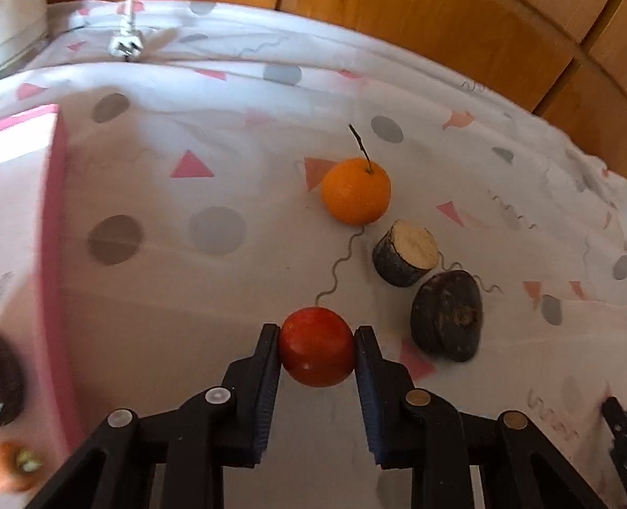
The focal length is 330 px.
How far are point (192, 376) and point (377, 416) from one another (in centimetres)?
8.4

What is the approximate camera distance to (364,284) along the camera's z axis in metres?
0.173

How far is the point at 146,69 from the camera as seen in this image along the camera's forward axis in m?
0.191

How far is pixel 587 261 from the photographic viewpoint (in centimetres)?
25.3

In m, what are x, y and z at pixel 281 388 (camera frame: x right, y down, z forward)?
(-0.014, 0.058, 0.132)

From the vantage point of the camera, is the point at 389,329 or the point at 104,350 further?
the point at 389,329

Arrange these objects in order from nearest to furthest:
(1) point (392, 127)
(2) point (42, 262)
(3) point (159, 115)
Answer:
(2) point (42, 262) → (3) point (159, 115) → (1) point (392, 127)

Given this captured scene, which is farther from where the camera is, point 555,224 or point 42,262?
point 555,224

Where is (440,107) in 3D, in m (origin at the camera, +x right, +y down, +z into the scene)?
(0.112, -0.129, 0.252)

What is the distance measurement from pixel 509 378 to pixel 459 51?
1.190ft

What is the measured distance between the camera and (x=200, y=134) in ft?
0.637

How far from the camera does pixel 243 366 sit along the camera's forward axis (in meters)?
0.089

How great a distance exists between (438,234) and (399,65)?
209 mm

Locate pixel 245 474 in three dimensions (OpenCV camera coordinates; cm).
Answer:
(-2.7, 8.8, 10.7)

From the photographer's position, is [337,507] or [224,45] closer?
[337,507]

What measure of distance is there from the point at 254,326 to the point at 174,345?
0.037 meters

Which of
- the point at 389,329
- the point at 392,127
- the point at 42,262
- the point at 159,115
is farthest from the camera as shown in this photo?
the point at 392,127

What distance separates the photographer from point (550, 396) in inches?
6.56

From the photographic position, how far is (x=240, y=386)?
80 mm

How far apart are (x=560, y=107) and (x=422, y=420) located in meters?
0.514

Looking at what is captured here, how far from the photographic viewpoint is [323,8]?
0.288m

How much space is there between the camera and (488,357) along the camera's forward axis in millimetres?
170

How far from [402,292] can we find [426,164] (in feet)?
0.402
